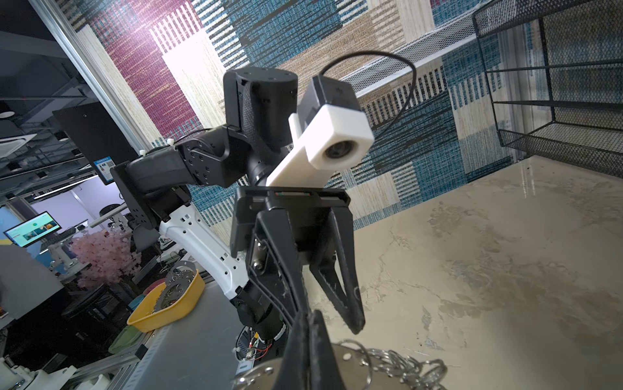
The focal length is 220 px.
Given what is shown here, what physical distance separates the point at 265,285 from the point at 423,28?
2.241 feet

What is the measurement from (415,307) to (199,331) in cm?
58.3

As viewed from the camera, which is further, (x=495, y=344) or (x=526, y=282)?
(x=526, y=282)

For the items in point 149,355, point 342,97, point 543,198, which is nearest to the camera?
point 342,97

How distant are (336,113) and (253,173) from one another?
0.133m

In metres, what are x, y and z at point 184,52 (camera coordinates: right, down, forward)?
(-0.334, -0.353, 0.592)

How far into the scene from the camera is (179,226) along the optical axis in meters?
0.421

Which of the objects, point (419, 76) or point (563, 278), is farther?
point (419, 76)

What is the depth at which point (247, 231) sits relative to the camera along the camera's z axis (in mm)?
170

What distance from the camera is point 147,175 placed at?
34.9 centimetres

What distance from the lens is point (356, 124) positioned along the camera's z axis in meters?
0.125

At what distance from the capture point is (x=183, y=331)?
0.660m

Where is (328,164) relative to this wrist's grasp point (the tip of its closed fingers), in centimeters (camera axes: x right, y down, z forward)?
(1.4, -6.7, 4.4)

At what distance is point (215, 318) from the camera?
64.6 cm

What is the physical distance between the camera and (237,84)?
206mm

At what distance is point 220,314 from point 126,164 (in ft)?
1.557

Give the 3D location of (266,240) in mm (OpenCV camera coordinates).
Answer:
(-29, 32, 152)

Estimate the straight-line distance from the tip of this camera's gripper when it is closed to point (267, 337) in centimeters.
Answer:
45.7

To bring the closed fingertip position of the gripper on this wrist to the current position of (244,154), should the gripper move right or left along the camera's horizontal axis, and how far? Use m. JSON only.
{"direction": "left", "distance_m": 0.074}

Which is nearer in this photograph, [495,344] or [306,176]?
[306,176]

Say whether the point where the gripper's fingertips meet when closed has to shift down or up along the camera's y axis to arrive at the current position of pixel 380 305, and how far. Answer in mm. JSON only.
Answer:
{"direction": "down", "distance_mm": 163}

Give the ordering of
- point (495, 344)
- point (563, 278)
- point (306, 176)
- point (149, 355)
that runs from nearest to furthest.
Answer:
point (306, 176) < point (495, 344) < point (563, 278) < point (149, 355)

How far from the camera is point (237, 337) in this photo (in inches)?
21.43

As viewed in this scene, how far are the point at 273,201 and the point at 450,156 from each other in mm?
696

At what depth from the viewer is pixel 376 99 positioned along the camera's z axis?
0.620 m

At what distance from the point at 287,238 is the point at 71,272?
3282mm

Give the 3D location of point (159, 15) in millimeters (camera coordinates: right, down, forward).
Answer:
(-383, -426, 564)
